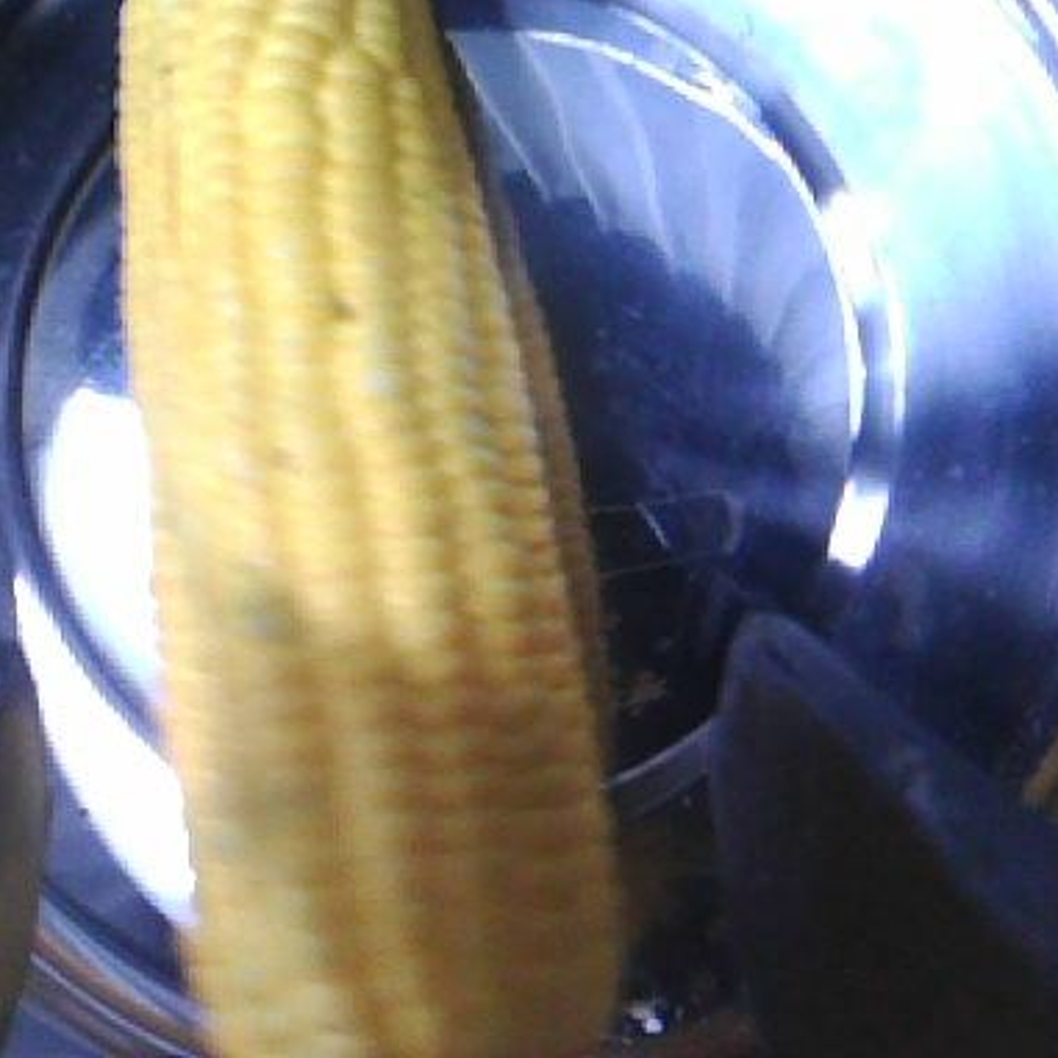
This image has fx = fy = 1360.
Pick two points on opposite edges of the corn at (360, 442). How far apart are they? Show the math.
True span ~ 5.0 cm
Edges: (153, 462), (563, 423)
Apparent span = sqrt((563 - 153)**2 + (462 - 423)**2) = 412 px
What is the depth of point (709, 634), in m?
0.195
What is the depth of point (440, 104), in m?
0.176
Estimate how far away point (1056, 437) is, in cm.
17.3
